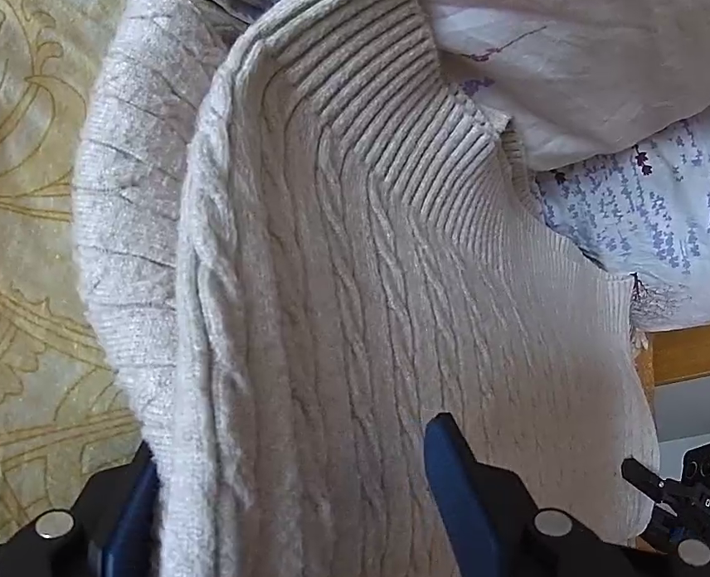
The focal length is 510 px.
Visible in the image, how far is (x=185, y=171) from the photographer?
0.378ft

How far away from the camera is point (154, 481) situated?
0.089 m

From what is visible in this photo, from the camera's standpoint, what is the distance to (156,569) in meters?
0.080

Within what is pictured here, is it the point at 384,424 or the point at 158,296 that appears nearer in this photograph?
the point at 158,296

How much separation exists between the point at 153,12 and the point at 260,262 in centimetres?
8.0

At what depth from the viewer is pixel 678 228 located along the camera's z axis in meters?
0.381

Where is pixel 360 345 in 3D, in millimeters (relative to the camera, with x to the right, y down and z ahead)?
(2, 17, 154)

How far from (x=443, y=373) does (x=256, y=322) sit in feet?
0.318

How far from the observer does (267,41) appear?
5.32 inches

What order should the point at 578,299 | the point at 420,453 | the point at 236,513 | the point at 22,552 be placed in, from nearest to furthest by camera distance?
the point at 22,552
the point at 236,513
the point at 420,453
the point at 578,299

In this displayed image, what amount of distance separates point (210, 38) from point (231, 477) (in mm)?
120

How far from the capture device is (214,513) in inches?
3.50

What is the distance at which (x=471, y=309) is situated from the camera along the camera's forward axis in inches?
8.92

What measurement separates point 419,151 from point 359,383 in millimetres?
102

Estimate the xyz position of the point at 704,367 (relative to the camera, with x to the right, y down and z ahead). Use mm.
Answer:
(1333, 285, 1575)

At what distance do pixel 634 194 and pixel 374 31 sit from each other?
0.997 ft

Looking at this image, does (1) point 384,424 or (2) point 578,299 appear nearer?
(1) point 384,424

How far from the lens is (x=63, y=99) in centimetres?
11.6

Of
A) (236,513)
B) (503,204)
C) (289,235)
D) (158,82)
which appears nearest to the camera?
(236,513)

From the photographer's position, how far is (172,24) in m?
0.122

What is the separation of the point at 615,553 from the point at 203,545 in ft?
0.246

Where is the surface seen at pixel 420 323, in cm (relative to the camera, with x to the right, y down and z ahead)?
(2.4, 1.3, 18.7)

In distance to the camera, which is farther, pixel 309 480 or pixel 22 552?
pixel 309 480
